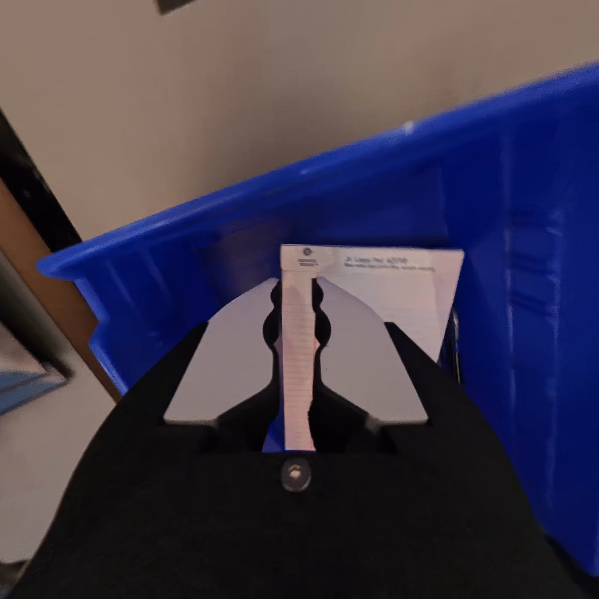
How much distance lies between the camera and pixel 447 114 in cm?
7.7

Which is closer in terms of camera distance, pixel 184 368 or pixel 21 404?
pixel 184 368

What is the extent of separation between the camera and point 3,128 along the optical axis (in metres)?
0.17

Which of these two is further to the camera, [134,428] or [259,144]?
[259,144]

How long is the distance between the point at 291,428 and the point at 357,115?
0.26m

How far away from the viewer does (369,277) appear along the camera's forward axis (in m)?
0.18

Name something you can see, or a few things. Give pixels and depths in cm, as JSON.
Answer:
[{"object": "white lined notepad", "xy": [389, 291], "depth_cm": 18.6}, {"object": "blue plastic bin", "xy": [534, 291], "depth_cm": 13.1}]

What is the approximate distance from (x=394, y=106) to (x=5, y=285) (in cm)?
28.9

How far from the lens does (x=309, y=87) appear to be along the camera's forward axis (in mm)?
158

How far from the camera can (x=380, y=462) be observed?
0.05 meters

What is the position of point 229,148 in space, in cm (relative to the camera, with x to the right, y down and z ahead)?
(-4.7, -10.2, 17.0)

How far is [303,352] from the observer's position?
0.21 meters

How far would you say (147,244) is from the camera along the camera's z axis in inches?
4.77

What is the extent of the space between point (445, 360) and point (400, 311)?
0.08m

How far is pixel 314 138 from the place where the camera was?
16.8 centimetres

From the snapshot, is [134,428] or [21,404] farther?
[21,404]

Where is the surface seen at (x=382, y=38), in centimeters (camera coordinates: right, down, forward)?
(4.9, -15.5, 15.0)

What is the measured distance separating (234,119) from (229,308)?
13.7 centimetres
